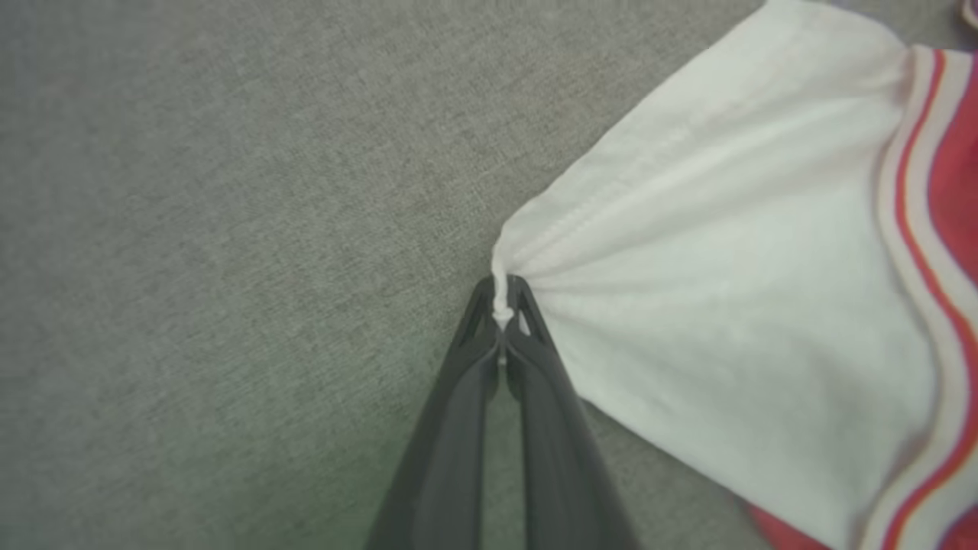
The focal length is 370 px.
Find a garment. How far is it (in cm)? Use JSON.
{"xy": [742, 253], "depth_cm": 9.8}
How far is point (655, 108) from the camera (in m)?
0.102
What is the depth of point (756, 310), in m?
0.096
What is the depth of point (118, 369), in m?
0.092
